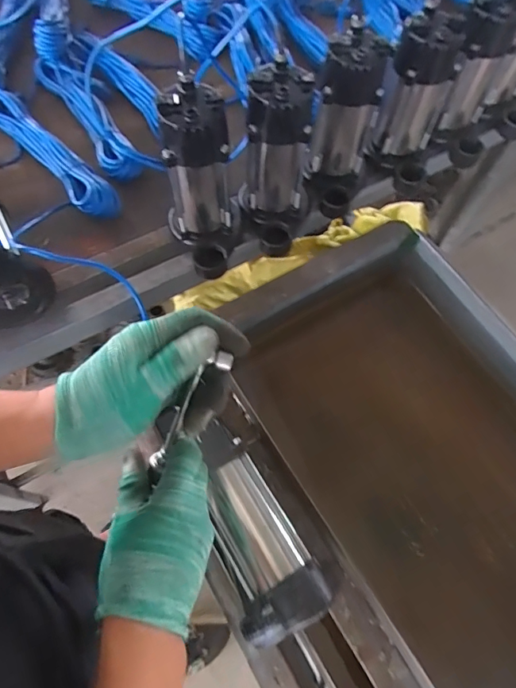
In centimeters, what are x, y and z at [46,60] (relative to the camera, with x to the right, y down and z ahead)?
(-40.4, -54.0, 84.3)

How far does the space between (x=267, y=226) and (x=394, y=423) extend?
0.42m

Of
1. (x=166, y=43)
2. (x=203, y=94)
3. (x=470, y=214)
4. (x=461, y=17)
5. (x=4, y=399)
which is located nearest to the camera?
(x=4, y=399)

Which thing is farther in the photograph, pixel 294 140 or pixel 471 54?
pixel 471 54

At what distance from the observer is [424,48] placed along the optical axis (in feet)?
2.06

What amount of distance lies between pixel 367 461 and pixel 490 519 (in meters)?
0.22

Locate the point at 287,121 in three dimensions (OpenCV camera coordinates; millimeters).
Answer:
(38, -286, 568)

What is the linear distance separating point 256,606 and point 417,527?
0.43 m

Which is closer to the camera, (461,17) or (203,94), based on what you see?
(203,94)

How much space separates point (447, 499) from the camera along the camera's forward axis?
0.77 meters

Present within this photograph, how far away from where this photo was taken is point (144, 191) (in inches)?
30.69

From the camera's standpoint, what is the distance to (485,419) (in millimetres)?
768

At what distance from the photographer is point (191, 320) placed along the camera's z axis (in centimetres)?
32.2

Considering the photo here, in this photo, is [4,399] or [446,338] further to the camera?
[446,338]

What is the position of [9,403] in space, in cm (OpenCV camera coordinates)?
(-16.7, 4.0, 29.7)

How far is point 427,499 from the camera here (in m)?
0.78

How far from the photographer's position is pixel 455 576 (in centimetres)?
73.4

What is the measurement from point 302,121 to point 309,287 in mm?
252

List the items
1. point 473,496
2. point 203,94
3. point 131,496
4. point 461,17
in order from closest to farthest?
point 131,496 < point 203,94 < point 461,17 < point 473,496

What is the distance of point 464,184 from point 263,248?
0.77 metres

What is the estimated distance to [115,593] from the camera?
1.034 ft

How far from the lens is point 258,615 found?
445mm

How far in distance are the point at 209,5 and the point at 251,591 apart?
105.7 cm
